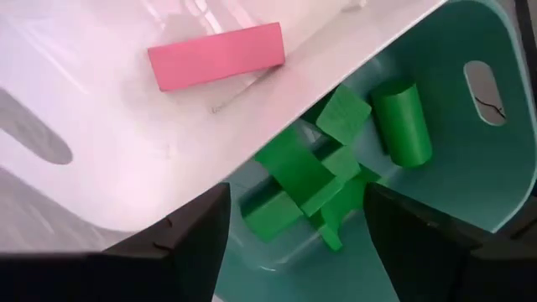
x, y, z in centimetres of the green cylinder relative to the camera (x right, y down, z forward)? 9.0, -3.9, 19.2
